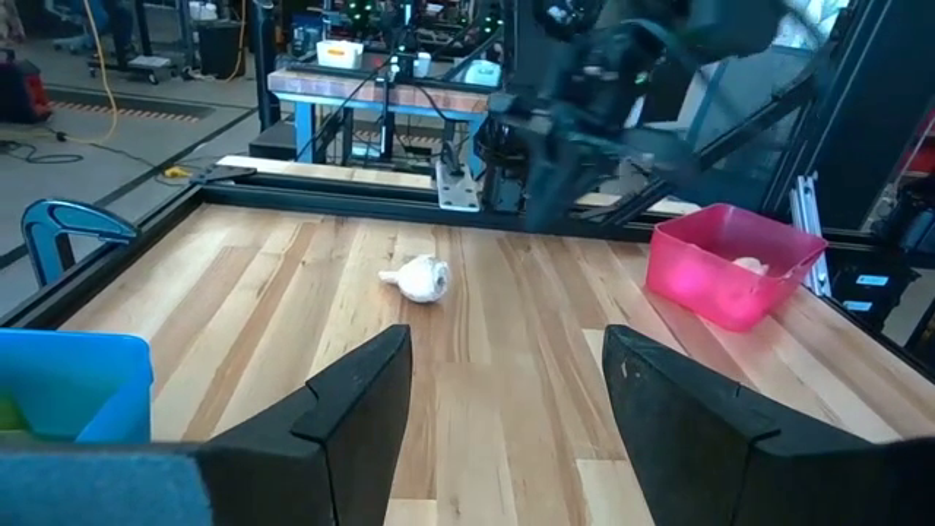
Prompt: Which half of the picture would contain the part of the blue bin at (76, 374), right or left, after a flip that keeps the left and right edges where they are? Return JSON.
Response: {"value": "left"}

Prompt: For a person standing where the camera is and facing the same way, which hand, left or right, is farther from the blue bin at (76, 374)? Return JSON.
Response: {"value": "right"}

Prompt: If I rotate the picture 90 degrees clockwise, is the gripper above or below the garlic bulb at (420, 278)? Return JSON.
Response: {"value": "below"}

